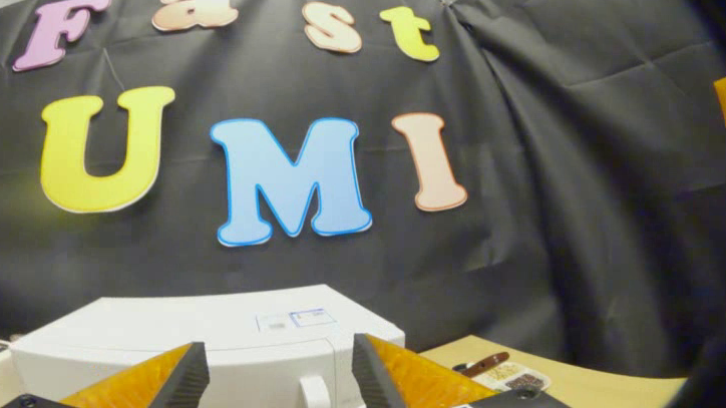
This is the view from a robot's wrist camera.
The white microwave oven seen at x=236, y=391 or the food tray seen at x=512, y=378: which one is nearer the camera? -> The white microwave oven.
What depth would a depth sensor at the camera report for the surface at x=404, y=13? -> 1056mm.
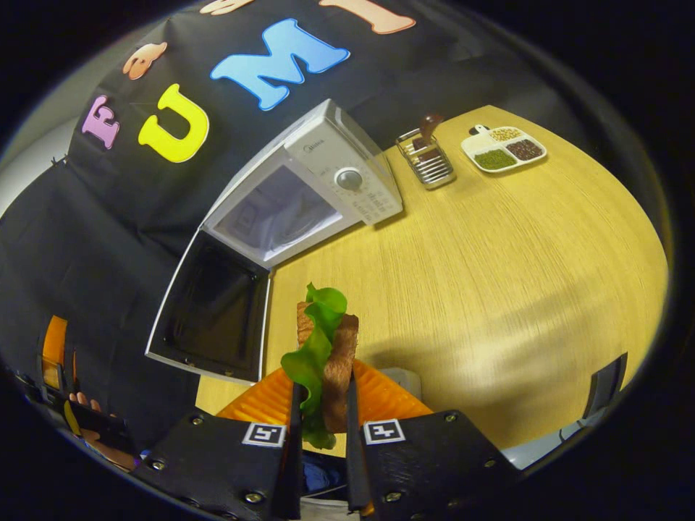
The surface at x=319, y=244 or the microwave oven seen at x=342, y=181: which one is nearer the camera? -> The microwave oven seen at x=342, y=181.
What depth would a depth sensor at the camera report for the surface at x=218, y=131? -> 551mm.
